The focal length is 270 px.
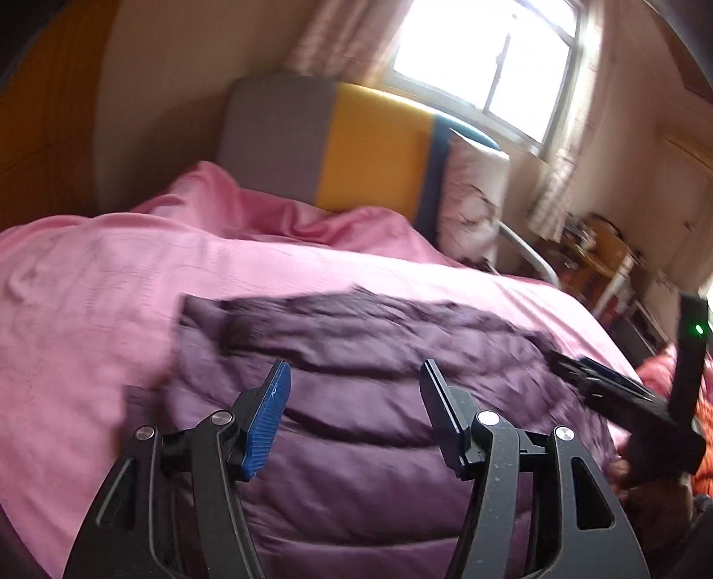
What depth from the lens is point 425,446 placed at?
0.548 ft

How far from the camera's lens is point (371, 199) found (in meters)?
0.95

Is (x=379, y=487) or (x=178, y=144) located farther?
(x=178, y=144)

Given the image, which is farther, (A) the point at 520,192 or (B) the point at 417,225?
(A) the point at 520,192

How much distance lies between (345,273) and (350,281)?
0.062 feet

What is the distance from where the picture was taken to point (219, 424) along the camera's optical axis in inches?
2.69

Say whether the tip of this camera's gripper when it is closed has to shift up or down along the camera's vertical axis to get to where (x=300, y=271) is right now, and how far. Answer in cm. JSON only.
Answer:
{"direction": "up", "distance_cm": 7.0}

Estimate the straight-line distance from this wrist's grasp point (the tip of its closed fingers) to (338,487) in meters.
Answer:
0.08

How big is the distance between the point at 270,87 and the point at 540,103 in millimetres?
1594

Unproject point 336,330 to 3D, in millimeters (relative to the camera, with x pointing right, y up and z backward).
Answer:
(-17, -28, -231)

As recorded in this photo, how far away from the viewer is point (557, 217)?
130.8 cm

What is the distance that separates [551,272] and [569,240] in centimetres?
95.0

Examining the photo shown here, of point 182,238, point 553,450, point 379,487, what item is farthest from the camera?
point 182,238

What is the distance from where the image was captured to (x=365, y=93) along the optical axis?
0.77m

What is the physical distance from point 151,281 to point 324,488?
0.30 metres

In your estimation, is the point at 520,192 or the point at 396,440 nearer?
the point at 396,440

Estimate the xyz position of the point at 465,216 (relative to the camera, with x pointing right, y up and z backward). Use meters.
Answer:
(0.402, 0.303, -0.947)

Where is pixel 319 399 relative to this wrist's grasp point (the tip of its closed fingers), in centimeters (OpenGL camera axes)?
(-2.6, -3.6, -5.2)

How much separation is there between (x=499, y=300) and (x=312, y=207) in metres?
0.67

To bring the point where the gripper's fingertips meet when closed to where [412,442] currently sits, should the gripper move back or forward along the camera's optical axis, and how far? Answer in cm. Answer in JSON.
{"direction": "forward", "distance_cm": 3.6}

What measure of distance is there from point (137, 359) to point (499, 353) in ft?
1.20

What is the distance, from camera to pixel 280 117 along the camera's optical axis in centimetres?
73.4

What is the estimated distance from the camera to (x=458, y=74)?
1001mm

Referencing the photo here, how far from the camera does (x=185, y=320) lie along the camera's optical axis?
0.680 ft

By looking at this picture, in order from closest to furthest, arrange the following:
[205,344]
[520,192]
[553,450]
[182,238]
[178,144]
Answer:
[553,450] → [205,344] → [182,238] → [178,144] → [520,192]

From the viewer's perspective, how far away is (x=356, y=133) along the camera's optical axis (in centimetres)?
82.4

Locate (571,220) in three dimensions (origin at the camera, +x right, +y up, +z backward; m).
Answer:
(1.610, 0.581, -1.556)
